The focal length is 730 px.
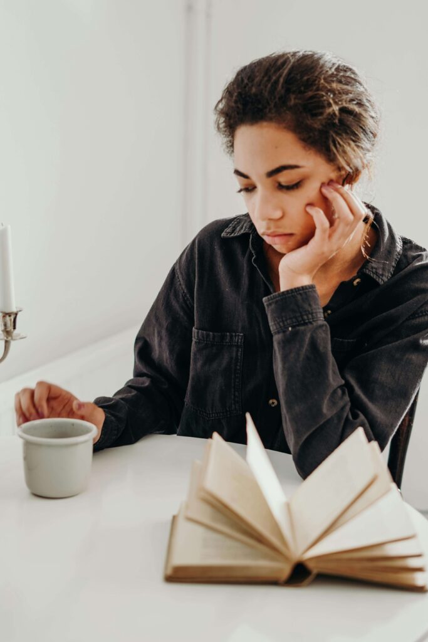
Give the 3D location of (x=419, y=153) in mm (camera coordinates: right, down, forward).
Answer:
(632, -516, 2240)

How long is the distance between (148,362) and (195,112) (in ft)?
4.63

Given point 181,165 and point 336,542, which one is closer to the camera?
point 336,542

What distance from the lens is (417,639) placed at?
678mm

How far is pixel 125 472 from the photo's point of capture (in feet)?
3.40

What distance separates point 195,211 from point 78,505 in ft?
5.88

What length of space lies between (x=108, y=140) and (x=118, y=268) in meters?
0.38

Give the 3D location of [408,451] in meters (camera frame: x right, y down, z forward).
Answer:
(0.63, 0.42, 2.37)

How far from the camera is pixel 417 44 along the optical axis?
2.19 m

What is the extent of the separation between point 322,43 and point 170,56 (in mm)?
491

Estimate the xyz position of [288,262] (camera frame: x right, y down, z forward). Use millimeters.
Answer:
(120, -94, 1172)

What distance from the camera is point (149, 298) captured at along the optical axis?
244 cm

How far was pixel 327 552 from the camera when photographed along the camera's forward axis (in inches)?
28.4

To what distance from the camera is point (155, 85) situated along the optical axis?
2.30 meters

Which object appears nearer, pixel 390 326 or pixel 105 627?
pixel 105 627

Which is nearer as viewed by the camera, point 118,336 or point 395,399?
point 395,399

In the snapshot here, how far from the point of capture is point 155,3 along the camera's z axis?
2.26 meters

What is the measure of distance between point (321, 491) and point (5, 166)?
3.84 ft

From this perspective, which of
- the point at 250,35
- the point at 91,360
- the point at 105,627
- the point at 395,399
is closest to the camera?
the point at 105,627

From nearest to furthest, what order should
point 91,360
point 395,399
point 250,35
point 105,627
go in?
point 105,627 → point 395,399 → point 91,360 → point 250,35

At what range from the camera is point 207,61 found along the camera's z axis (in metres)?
2.51

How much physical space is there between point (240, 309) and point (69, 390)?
28.7 inches

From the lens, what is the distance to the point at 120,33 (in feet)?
6.84
